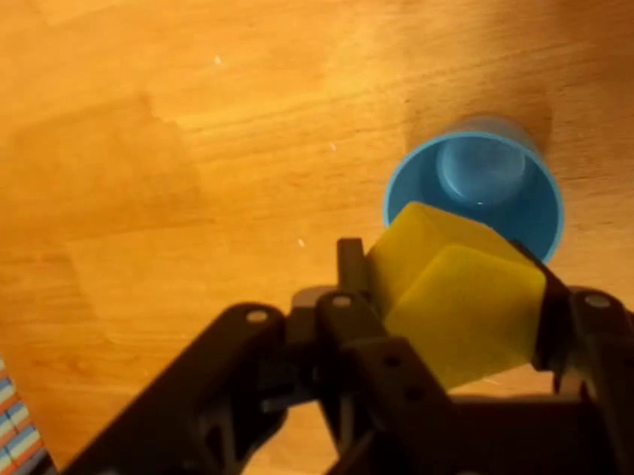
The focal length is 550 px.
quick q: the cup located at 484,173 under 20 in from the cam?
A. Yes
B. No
A.
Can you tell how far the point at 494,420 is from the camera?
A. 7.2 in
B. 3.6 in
B.
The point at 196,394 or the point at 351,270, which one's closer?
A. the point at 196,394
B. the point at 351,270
A.
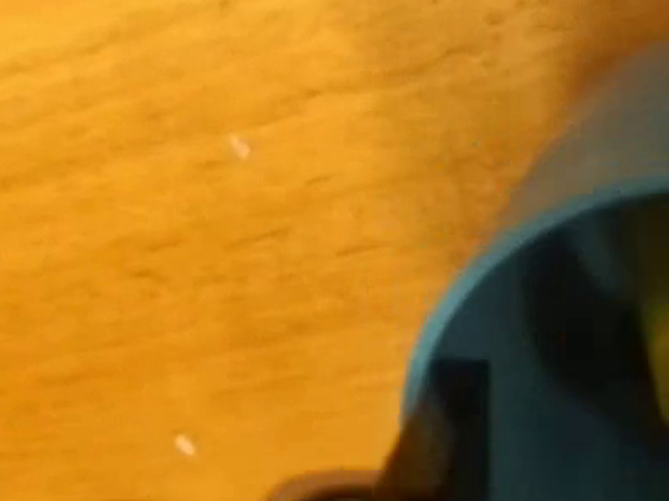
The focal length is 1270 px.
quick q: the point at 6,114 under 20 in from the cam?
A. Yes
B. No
A.
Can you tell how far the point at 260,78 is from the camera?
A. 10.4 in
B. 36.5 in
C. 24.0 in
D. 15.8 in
A.
